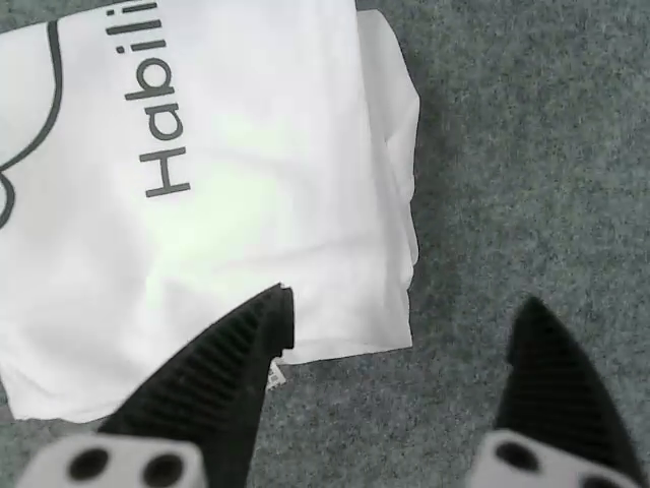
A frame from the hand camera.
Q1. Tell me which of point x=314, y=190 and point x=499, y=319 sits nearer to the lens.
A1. Point x=314, y=190 is closest.

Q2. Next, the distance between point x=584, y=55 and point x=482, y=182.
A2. I'd say 3.0 inches.

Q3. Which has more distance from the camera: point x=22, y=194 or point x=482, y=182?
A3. Point x=482, y=182 is the more distant one.

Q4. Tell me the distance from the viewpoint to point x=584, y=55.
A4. Somewhere near 8.6 inches.

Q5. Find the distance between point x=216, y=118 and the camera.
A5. Close to 6.7 inches.

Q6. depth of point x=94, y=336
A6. Roughly 6.8 inches from the viewpoint.

